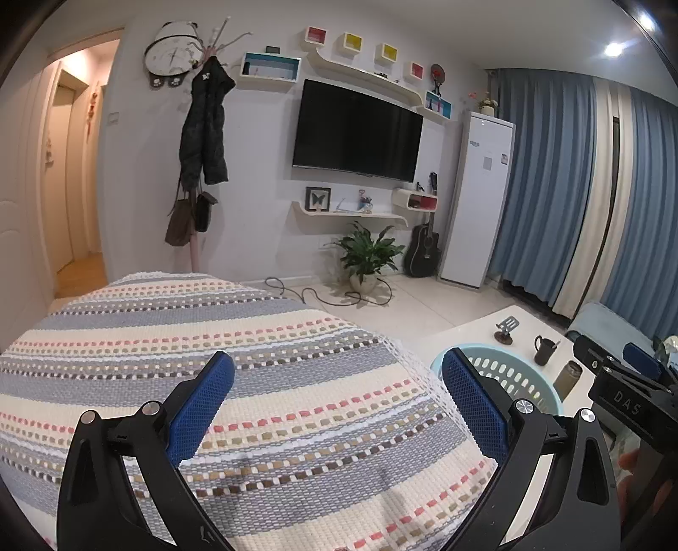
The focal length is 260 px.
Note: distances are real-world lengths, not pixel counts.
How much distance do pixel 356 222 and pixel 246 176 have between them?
3.055 ft

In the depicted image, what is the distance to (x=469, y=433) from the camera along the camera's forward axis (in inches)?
8.12

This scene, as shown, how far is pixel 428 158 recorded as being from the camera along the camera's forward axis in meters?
2.173

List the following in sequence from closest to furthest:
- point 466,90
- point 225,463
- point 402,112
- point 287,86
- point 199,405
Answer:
point 199,405
point 225,463
point 287,86
point 402,112
point 466,90

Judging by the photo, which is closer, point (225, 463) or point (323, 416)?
point (225, 463)

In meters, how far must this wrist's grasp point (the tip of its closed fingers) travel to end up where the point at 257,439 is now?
0.128

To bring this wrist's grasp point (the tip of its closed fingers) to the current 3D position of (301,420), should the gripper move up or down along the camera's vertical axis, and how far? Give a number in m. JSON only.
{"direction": "down", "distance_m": 0.090}

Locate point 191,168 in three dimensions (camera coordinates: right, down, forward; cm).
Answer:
(-68.5, -52.3, 99.4)

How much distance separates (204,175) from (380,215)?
4.518 feet

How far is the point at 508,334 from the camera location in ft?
3.157

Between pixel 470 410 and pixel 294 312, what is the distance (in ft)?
0.978

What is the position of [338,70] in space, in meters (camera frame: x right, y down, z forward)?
(-0.001, -1.502, 1.430)

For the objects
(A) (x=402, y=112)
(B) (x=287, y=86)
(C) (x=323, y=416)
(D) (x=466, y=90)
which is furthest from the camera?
(D) (x=466, y=90)

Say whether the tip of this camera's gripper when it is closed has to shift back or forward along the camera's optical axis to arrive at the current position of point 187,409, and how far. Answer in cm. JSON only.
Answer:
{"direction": "back", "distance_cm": 6.4}

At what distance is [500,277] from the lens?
2.479 m

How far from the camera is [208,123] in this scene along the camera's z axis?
0.946 m

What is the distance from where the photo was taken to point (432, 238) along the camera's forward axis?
97.26 inches

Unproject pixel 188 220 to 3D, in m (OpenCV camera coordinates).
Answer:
(-0.804, -0.322, 1.207)

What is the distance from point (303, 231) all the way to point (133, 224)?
48.70 inches

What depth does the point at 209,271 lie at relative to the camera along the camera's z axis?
1673mm

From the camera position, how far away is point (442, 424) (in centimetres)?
21.7

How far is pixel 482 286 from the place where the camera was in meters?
2.555

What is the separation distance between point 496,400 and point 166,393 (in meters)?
0.258

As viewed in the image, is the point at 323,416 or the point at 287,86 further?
the point at 287,86

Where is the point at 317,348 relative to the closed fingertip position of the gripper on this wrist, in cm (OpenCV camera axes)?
(-2.5, 4.5, 16.9)

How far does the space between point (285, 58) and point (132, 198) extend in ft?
4.403

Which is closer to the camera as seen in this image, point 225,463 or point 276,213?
point 225,463
